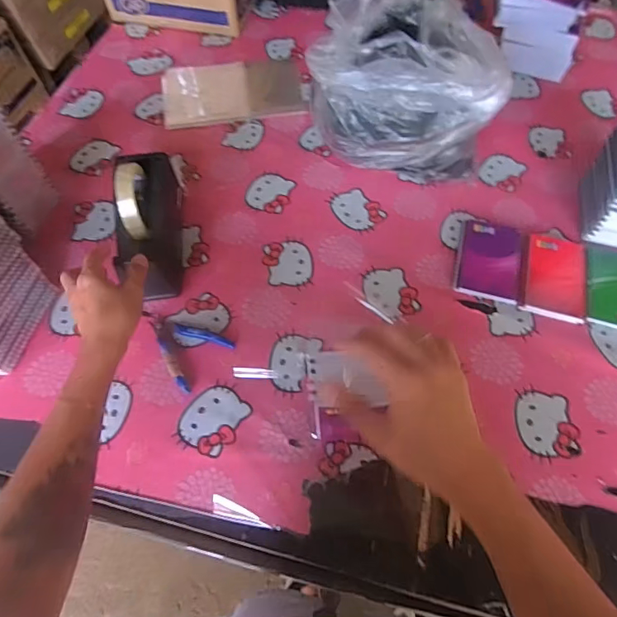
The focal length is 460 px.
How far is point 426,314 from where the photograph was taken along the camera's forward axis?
64.9cm

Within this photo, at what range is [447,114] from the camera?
0.65 m

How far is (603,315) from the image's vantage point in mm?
635

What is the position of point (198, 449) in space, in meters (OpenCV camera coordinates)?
(-0.131, 0.168, 0.575)

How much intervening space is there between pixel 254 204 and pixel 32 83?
1976 mm

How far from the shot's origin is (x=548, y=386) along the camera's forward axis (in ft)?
1.96

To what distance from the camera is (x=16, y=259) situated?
1.946 feet

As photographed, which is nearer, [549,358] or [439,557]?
[439,557]

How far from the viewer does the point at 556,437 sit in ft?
1.87

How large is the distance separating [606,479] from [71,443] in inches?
22.89

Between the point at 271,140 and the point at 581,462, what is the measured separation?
684 mm

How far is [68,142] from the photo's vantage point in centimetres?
82.5

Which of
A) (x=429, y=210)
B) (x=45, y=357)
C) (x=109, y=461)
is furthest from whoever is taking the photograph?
(x=429, y=210)

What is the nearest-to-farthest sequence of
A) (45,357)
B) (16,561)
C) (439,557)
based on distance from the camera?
1. (16,561)
2. (439,557)
3. (45,357)

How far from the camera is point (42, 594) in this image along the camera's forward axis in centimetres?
36.4

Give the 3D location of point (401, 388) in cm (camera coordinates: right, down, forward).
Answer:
(6.9, 5.8, 34.3)

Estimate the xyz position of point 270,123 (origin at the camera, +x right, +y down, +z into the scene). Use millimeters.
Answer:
(-70, -344, 846)

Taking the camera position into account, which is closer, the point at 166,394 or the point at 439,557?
the point at 439,557

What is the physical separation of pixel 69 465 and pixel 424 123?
0.60 m

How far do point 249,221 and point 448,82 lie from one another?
1.153 feet

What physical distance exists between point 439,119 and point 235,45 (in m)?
0.56

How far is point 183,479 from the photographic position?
561mm

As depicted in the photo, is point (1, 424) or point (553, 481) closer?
point (553, 481)
